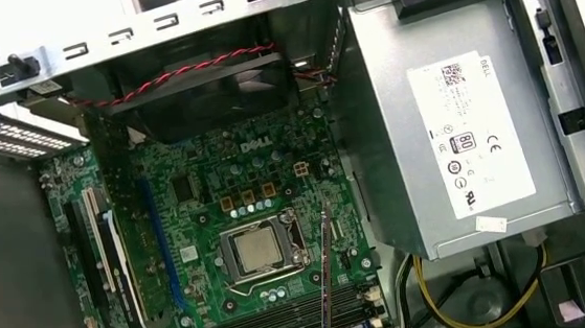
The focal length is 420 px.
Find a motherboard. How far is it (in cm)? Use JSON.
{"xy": [192, 237], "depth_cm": 34.5}
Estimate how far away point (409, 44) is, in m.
0.208
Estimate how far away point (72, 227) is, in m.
0.335
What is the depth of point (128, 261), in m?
0.272
